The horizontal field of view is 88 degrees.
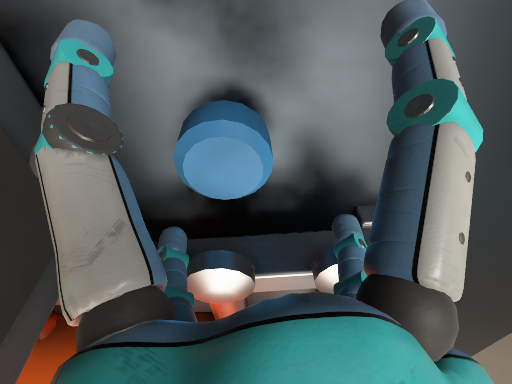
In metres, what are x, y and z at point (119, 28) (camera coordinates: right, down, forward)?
(-0.063, -0.075, 0.123)

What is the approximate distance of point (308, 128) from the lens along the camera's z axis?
16.3cm

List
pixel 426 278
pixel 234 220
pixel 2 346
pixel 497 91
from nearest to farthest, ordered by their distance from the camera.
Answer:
1. pixel 426 278
2. pixel 2 346
3. pixel 497 91
4. pixel 234 220

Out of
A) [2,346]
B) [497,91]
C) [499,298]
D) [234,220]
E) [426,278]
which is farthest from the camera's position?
[499,298]

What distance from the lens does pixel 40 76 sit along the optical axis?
136 millimetres

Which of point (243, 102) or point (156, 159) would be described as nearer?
point (243, 102)

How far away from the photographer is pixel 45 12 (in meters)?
0.117

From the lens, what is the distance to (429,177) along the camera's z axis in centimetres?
4.9

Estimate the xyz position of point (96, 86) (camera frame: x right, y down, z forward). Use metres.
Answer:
(-0.041, -0.027, 0.069)

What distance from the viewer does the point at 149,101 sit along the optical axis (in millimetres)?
147

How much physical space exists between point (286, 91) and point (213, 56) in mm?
42

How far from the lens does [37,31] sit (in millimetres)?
122

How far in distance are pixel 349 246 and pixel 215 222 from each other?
0.116 m

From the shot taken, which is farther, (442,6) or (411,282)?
(442,6)

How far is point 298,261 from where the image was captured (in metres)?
0.180

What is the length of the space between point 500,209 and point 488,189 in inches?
1.35

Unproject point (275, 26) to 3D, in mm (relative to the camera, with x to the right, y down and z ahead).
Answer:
(9, -77, 125)

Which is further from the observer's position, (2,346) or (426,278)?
(2,346)

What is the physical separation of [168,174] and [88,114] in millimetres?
124

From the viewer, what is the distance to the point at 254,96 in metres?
0.148

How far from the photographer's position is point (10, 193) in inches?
4.65

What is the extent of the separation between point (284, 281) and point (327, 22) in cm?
15.0

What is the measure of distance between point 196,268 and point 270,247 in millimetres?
58
